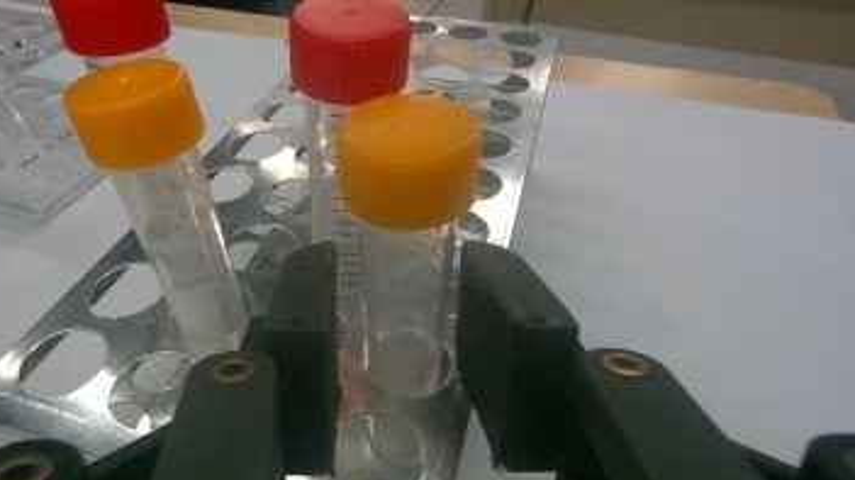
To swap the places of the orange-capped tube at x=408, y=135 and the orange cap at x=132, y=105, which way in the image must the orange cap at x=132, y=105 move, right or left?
Right.
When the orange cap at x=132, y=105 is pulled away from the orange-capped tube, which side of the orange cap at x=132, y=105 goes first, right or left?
Left.
